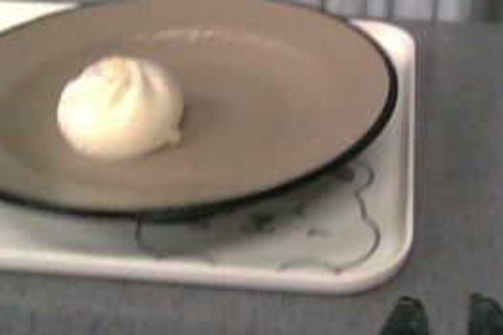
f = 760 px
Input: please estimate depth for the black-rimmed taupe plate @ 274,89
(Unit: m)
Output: 0.437 m or so.
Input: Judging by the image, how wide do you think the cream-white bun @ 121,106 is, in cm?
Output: It measures about 5.8 cm.
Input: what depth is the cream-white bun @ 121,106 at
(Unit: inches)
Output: Close to 14.1 in.
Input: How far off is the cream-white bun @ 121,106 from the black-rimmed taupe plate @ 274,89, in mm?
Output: I'd say 102 mm.
